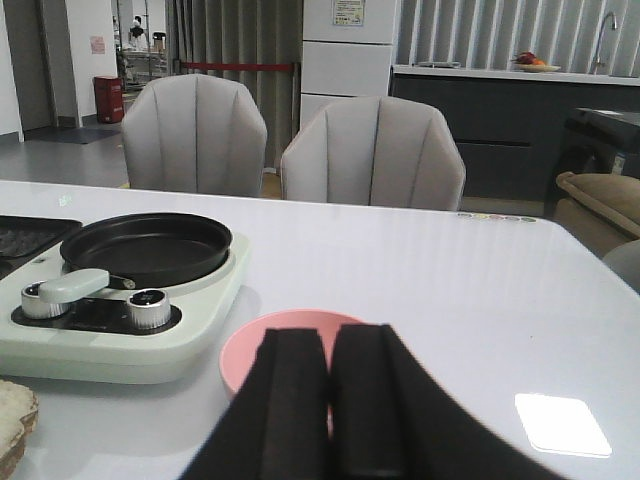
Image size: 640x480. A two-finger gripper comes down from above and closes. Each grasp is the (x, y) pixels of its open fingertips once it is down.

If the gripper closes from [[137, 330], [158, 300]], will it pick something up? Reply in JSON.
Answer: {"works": true}

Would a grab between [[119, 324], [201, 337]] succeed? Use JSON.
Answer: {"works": false, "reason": "slips"}

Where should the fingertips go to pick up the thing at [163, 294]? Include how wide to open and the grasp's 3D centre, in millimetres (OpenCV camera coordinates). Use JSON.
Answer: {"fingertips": [[108, 308], [193, 316]], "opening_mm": 70, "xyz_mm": [-133, 67, 395]}

